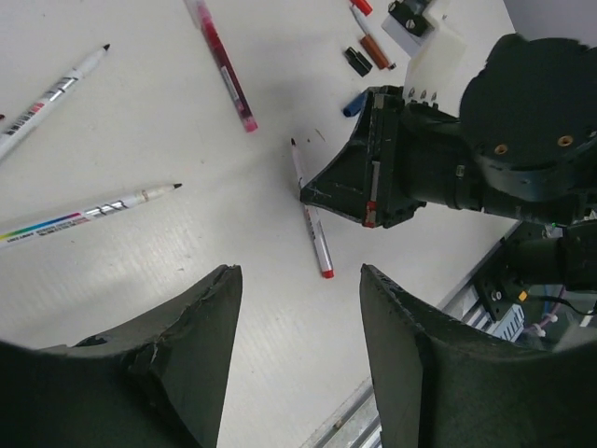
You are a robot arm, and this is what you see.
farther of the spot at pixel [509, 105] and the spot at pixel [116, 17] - The spot at pixel [116, 17].
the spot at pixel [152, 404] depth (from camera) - 6.4 centimeters.
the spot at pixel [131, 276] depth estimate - 26.2 centimeters.
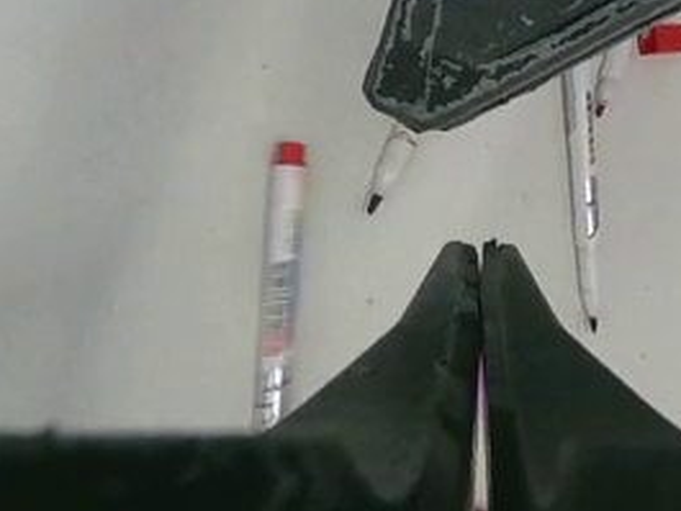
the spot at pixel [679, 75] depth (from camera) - 43.7 centimeters.
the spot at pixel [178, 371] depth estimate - 31.8 centimeters.
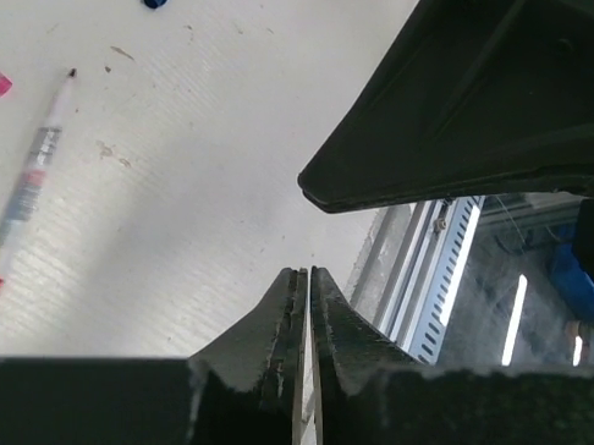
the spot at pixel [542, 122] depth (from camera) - 12.7 centimeters.
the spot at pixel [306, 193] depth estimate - 14.2 centimeters.
